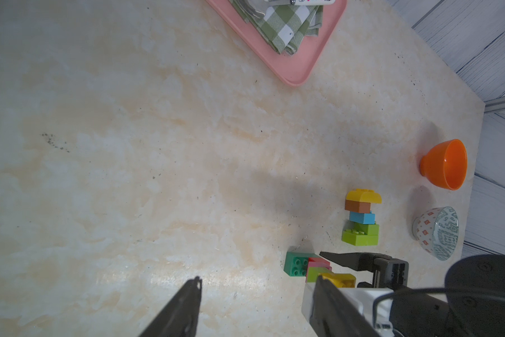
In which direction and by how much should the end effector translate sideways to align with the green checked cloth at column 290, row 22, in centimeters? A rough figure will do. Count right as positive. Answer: 6
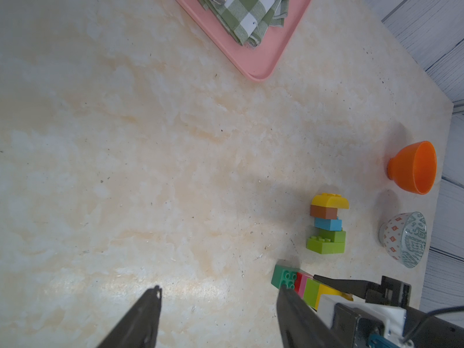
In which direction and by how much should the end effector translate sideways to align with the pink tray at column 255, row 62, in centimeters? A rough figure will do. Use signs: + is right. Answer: 6
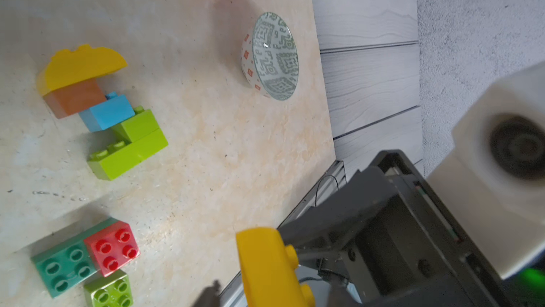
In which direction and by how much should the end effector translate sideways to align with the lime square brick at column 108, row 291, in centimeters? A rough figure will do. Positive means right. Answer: -15
